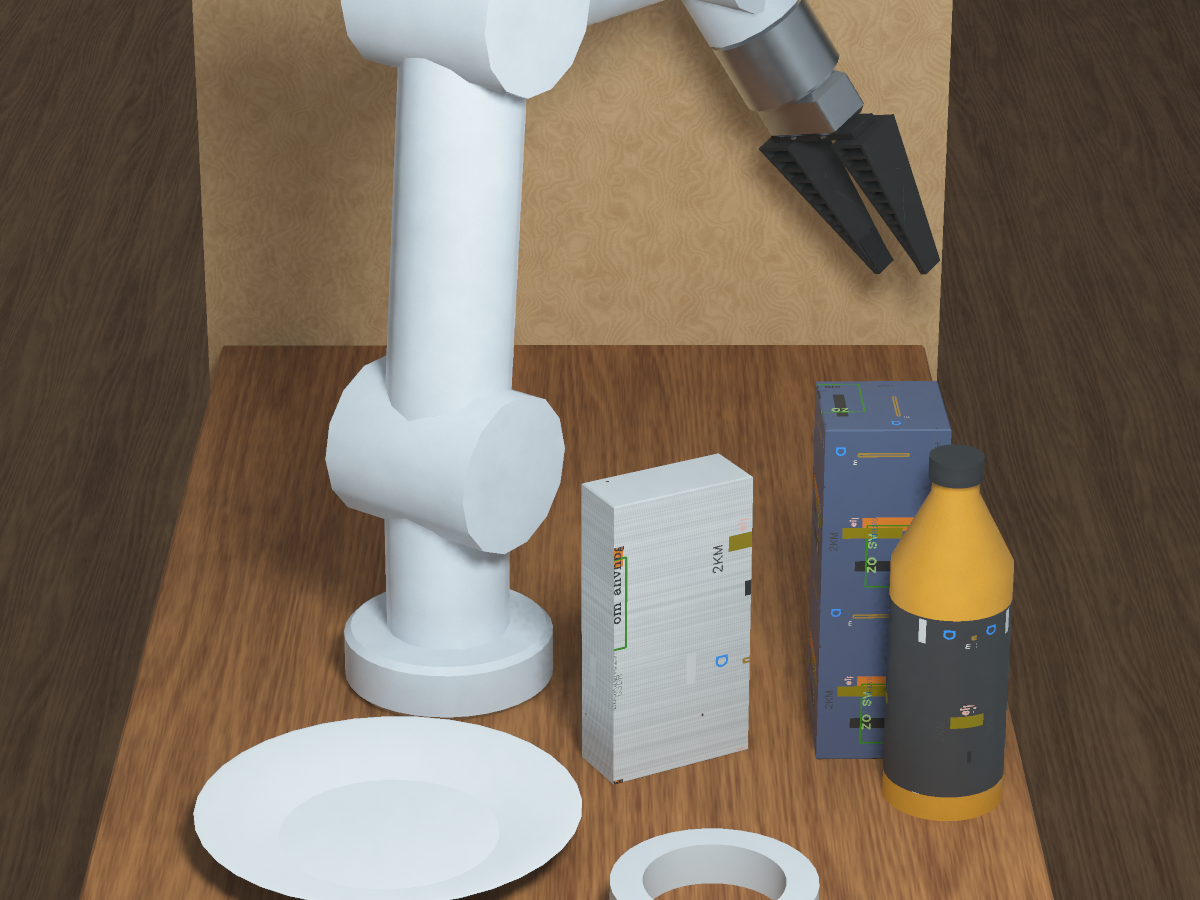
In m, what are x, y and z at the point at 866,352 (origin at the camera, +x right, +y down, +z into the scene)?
(0.197, -0.072, 2.610)

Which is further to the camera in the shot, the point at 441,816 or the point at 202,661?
the point at 202,661

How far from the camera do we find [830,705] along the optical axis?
2017 mm

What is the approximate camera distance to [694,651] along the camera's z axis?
1997mm

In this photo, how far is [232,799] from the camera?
1.96m

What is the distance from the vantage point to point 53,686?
151.83 inches

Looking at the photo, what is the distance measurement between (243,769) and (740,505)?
0.32 metres

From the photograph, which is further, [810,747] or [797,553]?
[797,553]

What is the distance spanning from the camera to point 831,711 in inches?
79.47

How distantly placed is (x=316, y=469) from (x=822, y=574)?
536 millimetres

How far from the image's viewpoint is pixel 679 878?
6.223 feet

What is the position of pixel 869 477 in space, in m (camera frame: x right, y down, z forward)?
(0.150, 0.015, 1.961)

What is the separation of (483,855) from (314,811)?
107 millimetres

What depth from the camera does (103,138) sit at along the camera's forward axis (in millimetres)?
5594

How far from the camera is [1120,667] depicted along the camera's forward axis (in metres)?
3.90

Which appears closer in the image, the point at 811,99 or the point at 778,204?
the point at 811,99

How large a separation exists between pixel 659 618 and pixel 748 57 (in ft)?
1.71
